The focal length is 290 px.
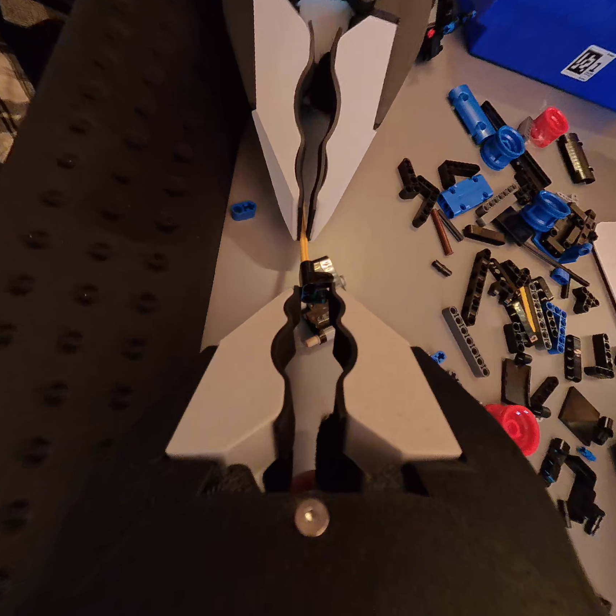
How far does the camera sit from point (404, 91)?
0.27 metres

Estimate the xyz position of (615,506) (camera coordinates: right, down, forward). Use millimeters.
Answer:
(233, 151, 208)

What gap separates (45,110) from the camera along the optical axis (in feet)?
0.49

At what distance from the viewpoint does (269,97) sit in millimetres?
140

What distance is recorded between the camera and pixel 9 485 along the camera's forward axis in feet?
0.36

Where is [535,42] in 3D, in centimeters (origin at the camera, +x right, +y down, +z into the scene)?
(23.1, -26.7, 29.5)

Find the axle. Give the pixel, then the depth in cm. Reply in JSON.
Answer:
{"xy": [303, 249], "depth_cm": 16.5}

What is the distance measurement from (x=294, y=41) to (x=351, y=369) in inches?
5.74

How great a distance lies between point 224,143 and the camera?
0.18m

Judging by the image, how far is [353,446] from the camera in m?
0.07

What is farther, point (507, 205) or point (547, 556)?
point (507, 205)

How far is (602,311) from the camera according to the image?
265 mm

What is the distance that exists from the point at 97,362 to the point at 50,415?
0.03m

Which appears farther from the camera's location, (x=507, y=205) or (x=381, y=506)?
(x=507, y=205)

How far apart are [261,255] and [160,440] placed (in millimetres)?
134

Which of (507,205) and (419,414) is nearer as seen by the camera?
(419,414)

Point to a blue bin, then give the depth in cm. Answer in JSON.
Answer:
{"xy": [568, 26], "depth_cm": 28.0}

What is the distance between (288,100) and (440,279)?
157 millimetres

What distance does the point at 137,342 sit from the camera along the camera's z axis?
134 millimetres
